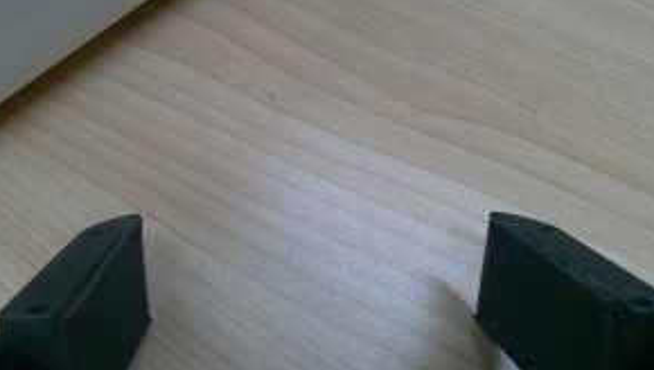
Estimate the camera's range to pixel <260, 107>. 137 millimeters
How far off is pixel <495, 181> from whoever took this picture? 133 millimeters
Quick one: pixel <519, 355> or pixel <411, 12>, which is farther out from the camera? Pixel <411, 12>
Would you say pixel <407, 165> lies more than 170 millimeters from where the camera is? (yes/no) No
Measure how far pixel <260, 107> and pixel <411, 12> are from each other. 64 millimeters
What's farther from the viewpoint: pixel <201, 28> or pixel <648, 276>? Pixel <201, 28>
